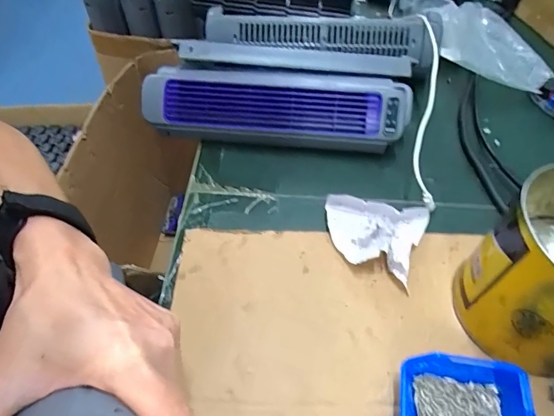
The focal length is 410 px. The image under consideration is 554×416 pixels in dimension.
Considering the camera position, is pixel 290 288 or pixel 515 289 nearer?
pixel 515 289

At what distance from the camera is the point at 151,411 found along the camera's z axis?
178 millimetres

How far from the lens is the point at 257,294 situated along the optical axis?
372 mm

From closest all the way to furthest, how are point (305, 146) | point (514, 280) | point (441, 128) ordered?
point (514, 280) < point (305, 146) < point (441, 128)

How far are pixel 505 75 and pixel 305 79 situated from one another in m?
0.268

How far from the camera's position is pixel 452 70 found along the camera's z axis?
22.15 inches

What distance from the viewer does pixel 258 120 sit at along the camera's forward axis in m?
0.462

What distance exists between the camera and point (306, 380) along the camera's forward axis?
32.6cm

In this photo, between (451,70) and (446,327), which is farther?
(451,70)

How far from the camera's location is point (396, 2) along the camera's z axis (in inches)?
25.19

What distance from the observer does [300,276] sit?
0.383m

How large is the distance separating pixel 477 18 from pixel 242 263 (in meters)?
0.419

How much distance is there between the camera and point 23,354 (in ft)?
0.645

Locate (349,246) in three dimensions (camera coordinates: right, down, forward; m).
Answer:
(0.071, 0.037, 0.400)

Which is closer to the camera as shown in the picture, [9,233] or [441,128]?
[9,233]

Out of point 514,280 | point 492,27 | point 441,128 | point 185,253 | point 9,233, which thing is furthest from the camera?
point 492,27

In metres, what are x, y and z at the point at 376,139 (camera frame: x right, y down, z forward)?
(0.111, -0.076, 0.452)

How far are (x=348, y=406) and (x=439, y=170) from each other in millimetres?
286

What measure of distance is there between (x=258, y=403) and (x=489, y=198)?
1.044ft

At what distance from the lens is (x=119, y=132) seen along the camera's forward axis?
1181mm

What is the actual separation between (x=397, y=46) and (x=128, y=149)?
2.991ft

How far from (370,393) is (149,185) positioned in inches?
40.57

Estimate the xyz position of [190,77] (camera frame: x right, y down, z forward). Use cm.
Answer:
(-9.8, -14.8, 46.2)
